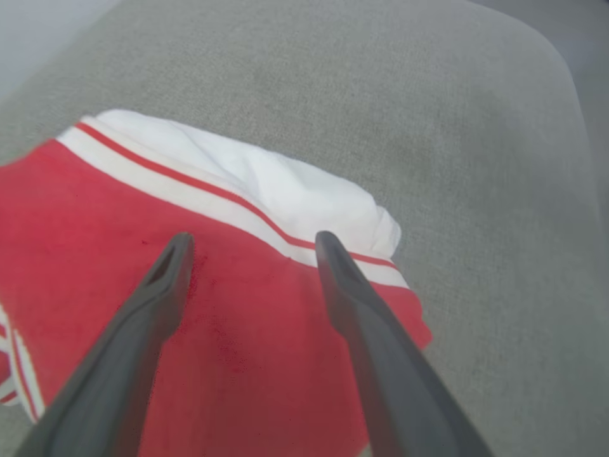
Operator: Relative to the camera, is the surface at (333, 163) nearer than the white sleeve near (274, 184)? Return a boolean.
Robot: false
